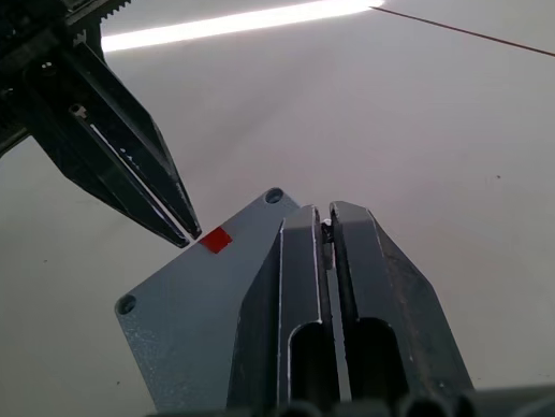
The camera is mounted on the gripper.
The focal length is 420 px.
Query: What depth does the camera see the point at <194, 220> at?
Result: ~127 mm
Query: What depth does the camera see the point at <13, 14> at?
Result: ~130 mm
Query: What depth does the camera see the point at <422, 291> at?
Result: ~69 mm
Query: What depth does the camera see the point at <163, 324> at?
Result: ~129 mm
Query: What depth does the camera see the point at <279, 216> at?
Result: ~145 mm
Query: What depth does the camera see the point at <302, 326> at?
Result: ~63 mm
